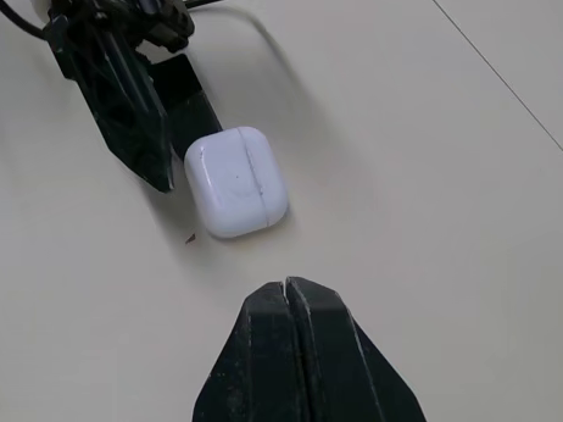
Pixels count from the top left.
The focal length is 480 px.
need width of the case I'd put it at 44 mm.
